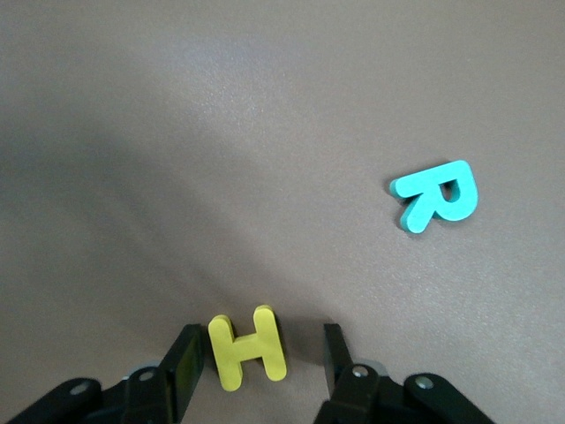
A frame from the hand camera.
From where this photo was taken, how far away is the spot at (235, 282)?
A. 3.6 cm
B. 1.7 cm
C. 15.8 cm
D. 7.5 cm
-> C.
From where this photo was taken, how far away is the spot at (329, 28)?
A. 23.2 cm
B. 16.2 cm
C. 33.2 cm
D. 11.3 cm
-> B.
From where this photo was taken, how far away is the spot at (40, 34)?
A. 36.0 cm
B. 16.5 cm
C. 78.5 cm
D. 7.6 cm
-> B.
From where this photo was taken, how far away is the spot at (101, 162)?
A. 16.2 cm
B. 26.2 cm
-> A.
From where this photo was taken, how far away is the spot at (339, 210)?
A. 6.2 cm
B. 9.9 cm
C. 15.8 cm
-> C.
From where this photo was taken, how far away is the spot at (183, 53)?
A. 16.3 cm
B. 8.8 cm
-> A.
